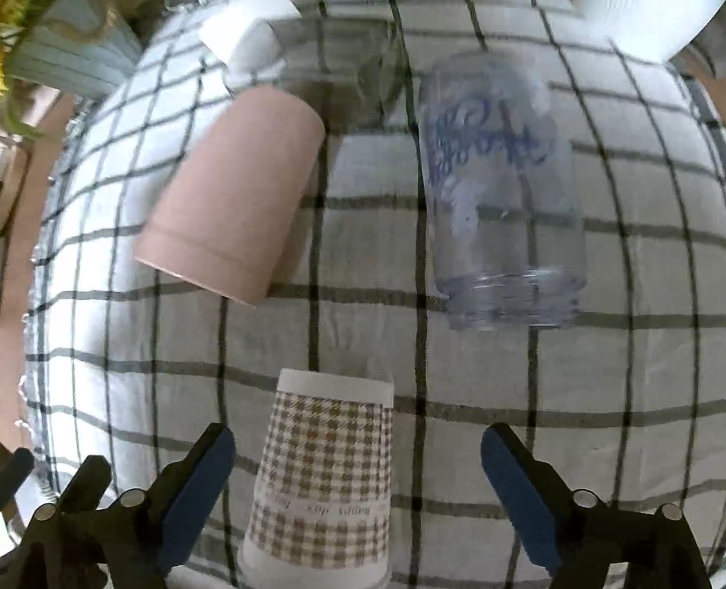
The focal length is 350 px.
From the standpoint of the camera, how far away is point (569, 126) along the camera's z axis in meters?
0.173

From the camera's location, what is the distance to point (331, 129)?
20.3cm

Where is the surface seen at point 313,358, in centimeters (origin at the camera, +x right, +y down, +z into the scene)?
(-2.6, 3.4, 18.0)

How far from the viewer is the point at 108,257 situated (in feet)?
0.754

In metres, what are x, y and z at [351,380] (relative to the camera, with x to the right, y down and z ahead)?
(-0.004, 0.032, 0.128)

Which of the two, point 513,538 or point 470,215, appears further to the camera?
point 513,538

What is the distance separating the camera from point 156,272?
21.4 cm

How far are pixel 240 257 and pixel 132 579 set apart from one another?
0.127 m

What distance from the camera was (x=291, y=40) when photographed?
7.56 inches

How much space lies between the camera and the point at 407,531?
153 mm

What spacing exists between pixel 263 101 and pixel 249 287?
0.308 ft

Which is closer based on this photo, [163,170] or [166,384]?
[166,384]

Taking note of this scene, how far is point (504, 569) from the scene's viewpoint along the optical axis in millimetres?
136

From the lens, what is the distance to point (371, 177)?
0.628 feet

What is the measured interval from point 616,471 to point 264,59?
1.172 feet

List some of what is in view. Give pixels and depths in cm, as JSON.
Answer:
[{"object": "checked tablecloth", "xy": [633, 395], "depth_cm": 14.0}, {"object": "brown-checked paper cup", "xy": [320, 485], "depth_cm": 11.3}]

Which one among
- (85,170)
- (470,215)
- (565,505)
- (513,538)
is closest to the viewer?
(565,505)

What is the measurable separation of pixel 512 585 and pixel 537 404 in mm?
112
